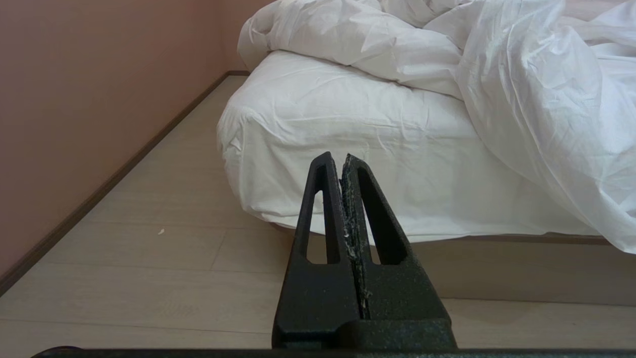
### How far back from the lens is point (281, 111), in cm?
64 cm.

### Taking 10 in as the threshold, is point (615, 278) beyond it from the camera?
Yes.

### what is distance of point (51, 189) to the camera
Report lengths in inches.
42 in.

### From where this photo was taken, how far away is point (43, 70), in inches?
40 in.

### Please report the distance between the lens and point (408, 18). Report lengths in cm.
75 cm.

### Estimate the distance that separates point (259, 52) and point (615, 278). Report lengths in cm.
116 cm.

